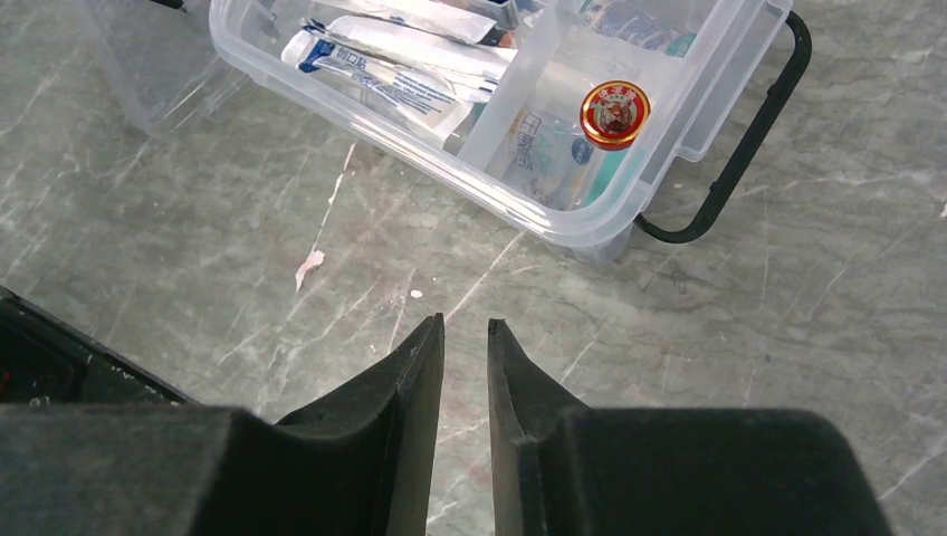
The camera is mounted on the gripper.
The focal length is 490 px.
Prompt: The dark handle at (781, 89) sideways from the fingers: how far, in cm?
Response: right 13 cm

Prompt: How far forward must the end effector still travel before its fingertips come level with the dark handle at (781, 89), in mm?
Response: roughly 105 mm

